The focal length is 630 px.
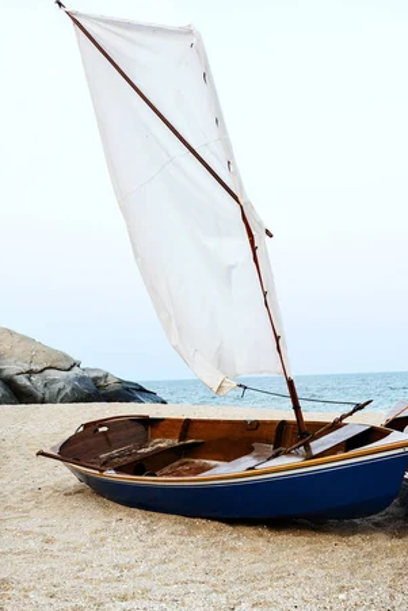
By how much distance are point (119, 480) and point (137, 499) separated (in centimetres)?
32

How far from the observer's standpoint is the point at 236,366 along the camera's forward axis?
747 cm

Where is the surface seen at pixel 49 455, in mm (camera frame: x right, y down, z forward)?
(-1891, 1843, 7639)

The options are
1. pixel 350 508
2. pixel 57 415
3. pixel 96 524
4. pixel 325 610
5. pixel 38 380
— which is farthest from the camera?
pixel 38 380

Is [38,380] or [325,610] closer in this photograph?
[325,610]

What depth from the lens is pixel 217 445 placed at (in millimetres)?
8191

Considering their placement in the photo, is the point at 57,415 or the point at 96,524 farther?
the point at 57,415

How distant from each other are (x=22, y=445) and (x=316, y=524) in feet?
24.4

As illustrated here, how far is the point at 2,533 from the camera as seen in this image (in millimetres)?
6323

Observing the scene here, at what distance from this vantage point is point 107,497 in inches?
295

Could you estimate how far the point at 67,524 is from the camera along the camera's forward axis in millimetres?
6687

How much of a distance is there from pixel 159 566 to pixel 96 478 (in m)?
2.05

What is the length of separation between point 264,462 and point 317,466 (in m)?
0.68

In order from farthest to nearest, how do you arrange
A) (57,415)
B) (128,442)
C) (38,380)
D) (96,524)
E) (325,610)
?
(38,380) → (57,415) → (128,442) → (96,524) → (325,610)

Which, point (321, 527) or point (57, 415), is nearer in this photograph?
point (321, 527)

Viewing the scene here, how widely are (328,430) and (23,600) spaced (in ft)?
12.7

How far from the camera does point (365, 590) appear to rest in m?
4.77

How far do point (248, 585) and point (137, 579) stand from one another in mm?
900

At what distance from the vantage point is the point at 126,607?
14.5ft

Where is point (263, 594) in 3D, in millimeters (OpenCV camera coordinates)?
(453, 2189, 4720)

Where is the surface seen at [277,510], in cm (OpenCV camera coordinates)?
(69, 192, 589)

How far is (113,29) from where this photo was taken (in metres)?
7.81

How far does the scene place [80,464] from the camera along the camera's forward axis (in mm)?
7328
